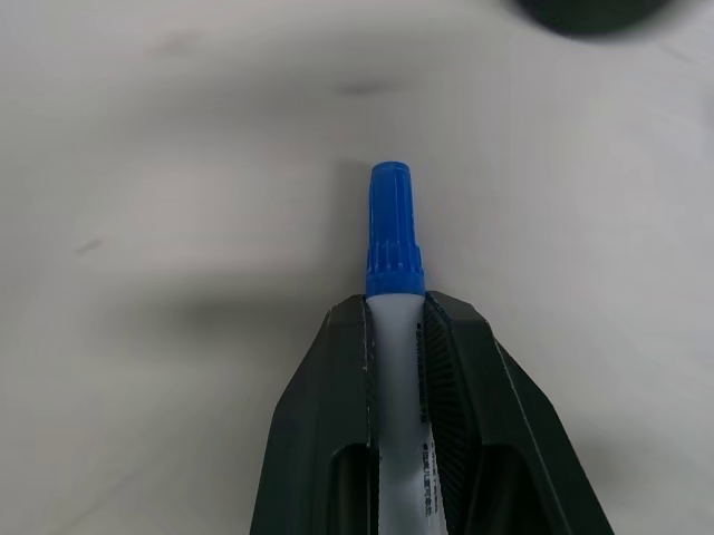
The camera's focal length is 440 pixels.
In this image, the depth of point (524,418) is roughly 6.2 cm.
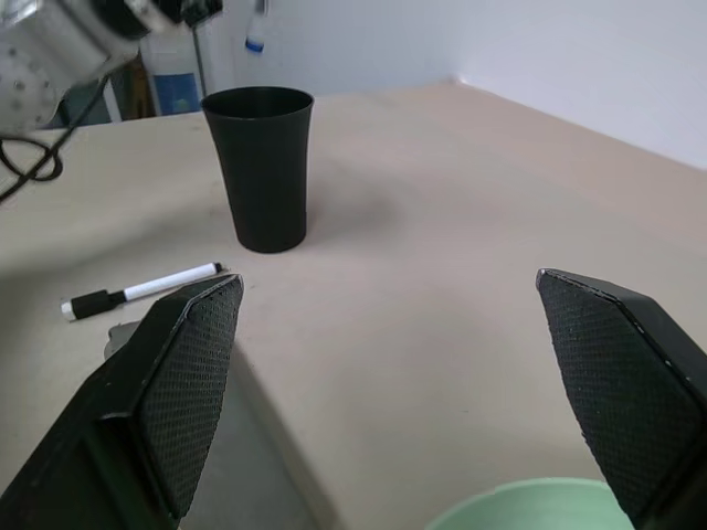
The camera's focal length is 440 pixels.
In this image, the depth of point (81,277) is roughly 33.2 cm.
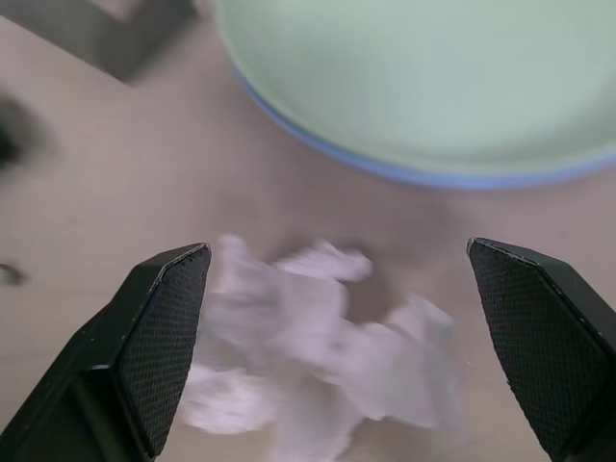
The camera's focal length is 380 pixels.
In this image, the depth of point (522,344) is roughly 7.7 cm.
